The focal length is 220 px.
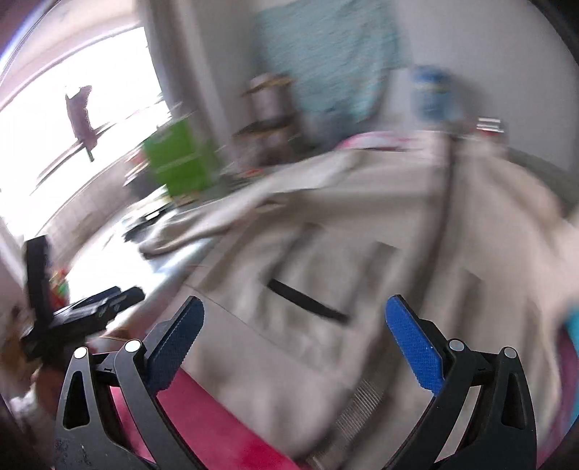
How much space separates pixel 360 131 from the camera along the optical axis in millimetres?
1605

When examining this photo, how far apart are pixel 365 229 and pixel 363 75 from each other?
167.7 cm

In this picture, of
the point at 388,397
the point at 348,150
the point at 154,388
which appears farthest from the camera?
the point at 348,150

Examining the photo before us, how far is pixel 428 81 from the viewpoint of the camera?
0.922m

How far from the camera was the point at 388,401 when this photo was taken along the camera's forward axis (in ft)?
0.367

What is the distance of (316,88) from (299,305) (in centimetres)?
189.4

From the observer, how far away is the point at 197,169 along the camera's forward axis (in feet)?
1.896

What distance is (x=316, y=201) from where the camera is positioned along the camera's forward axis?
273mm

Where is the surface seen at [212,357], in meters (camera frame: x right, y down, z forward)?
(-0.071, 0.096, 0.159)

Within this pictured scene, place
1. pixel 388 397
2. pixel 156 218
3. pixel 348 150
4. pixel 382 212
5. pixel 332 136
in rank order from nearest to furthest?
pixel 388 397 → pixel 382 212 → pixel 348 150 → pixel 156 218 → pixel 332 136

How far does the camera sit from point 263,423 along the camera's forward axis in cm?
11.6

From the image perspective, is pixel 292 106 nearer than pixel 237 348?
No

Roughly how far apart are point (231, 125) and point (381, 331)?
2.096m

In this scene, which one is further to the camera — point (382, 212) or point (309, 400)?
point (382, 212)

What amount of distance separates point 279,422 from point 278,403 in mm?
15

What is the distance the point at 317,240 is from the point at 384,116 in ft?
5.515

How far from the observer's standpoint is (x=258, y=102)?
168.3 cm

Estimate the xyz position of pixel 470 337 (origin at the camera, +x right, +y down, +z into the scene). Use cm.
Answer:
(14.5, 7.9, 13.1)

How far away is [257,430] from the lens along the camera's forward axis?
0.114 metres

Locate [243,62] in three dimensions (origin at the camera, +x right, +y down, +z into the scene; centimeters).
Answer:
(-51.1, -173.6, 156.4)

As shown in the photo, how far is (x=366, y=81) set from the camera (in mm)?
1294

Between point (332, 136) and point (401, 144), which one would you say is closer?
point (401, 144)

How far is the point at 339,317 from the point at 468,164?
291mm
